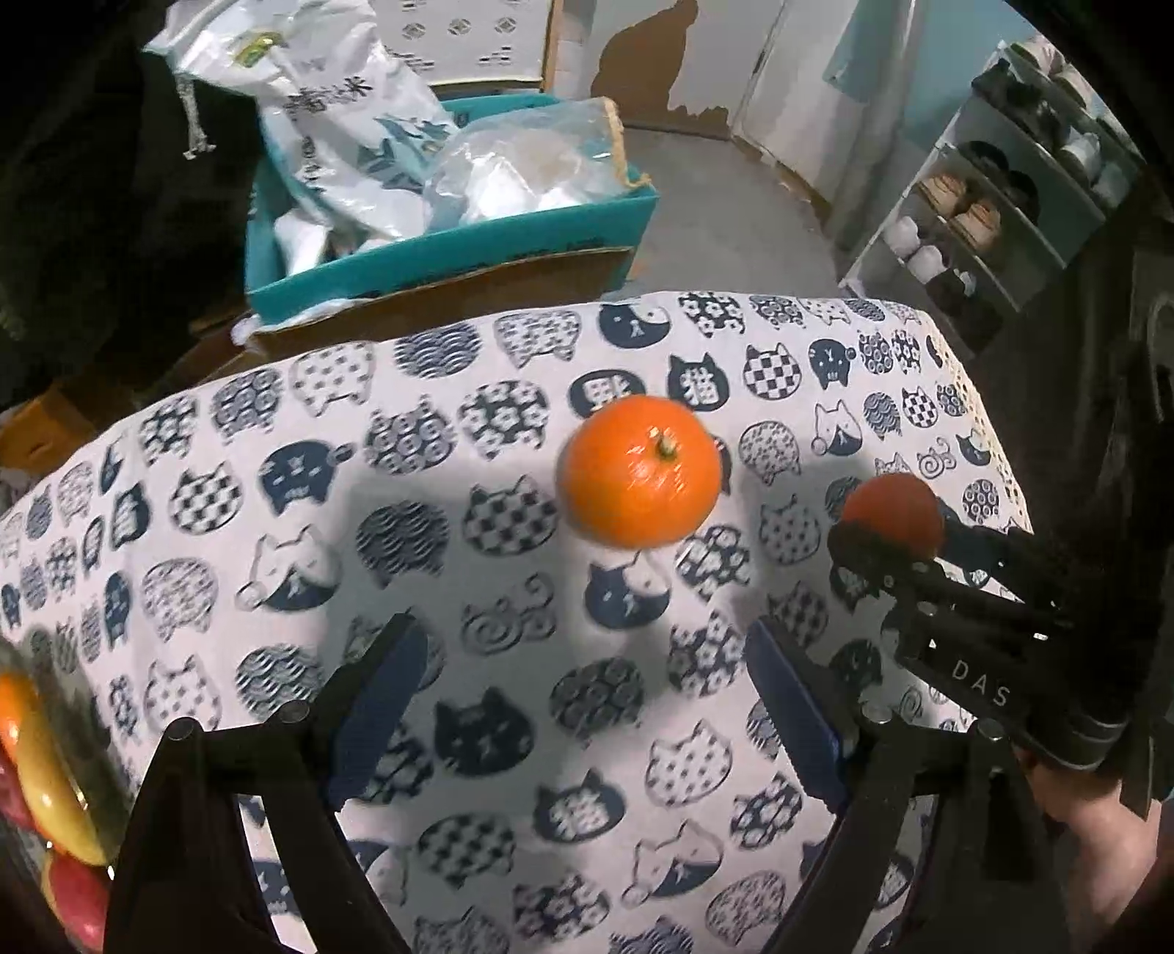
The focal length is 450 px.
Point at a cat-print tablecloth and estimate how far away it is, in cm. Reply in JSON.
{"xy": [294, 514], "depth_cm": 16.8}
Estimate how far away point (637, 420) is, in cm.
16.5
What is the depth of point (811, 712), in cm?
7.2
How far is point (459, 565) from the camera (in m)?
0.184
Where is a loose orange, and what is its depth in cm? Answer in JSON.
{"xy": [639, 470], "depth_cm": 16.0}
